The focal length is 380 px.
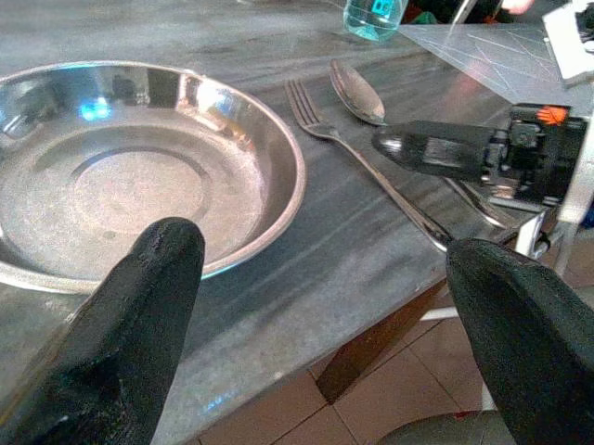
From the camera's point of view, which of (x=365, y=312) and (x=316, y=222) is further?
(x=316, y=222)

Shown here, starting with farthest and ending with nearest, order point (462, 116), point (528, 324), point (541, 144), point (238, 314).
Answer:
point (462, 116) > point (541, 144) > point (238, 314) > point (528, 324)

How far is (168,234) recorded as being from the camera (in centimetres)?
8.6

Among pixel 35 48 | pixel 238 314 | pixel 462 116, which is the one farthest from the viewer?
pixel 462 116

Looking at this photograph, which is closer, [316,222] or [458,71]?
[316,222]

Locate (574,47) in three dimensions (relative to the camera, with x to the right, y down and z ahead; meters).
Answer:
(0.138, -0.087, 0.187)

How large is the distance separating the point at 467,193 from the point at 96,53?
0.947 ft

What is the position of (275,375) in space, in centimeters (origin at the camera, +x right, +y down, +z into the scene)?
(-1.0, 6.2, 15.3)

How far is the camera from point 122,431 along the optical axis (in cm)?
6.0

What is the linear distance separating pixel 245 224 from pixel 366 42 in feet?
1.091

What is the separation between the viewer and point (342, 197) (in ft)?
0.765

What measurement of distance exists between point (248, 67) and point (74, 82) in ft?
0.490

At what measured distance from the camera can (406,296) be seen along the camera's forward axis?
19.8 centimetres

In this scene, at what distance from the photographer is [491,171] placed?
0.209 meters

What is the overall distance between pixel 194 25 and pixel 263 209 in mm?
241

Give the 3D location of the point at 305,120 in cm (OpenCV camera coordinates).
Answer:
(0.5, -7.5, 28.0)

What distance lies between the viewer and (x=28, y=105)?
19.0 centimetres

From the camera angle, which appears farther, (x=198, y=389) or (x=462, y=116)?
(x=462, y=116)

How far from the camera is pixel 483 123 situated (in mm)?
361

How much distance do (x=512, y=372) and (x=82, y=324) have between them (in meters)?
0.079

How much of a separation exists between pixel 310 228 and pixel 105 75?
146 mm

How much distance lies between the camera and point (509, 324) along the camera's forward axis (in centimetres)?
7.4

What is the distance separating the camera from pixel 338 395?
0.824 m
